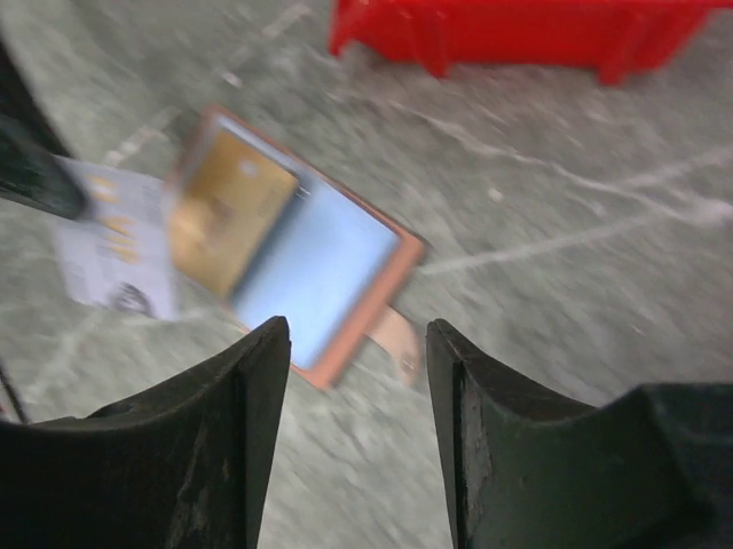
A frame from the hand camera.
From the camera, how far is the spot at pixel (124,16)? I need it in centimetres. Number only.
=> 30.0
Please determine how far apart the spot at pixel (124,16) and the spot at pixel (450,297) are. I need it in centimetres. Number only.
=> 28.6
How far does the camera sit from the spot at pixel (388,124)? I need it in centimetres. Number only.
=> 26.2
The spot at pixel (486,214) is how far from the camera? I need it in centimetres. Number only.
=> 25.1
distance camera the spot at pixel (292,516)
I need it in centimetres. Number only.
=> 27.4
Depth of the spot at pixel (178,182) from the viewer? I need it in centimetres. Number only.
=> 27.2
Roughly how far is the spot at pixel (292,516) from the spot at pixel (507,249) in the actual scene? I need it in centimetres. Number only.
=> 20.6
What's the distance from my viewpoint to the spot at pixel (450,297)? I need it in centimetres. Number only.
=> 25.4
